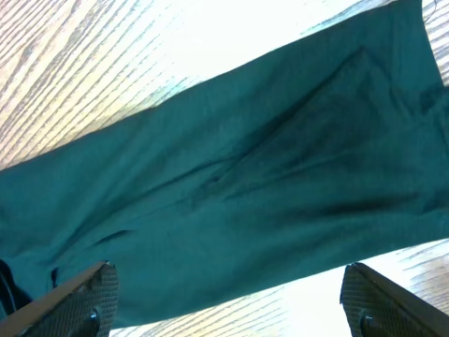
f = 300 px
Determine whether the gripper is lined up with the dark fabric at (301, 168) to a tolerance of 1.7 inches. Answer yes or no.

no

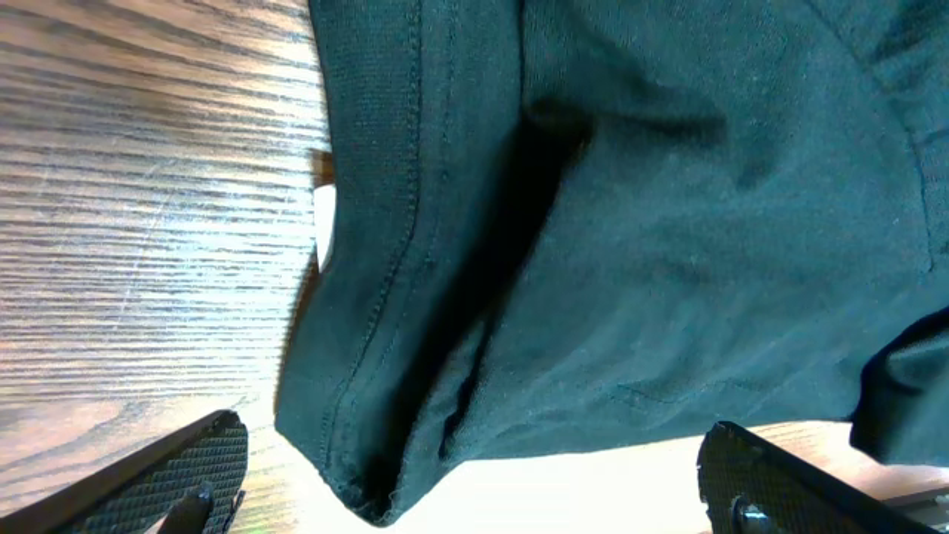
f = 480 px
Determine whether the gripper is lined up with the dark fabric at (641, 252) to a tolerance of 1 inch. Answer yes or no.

no

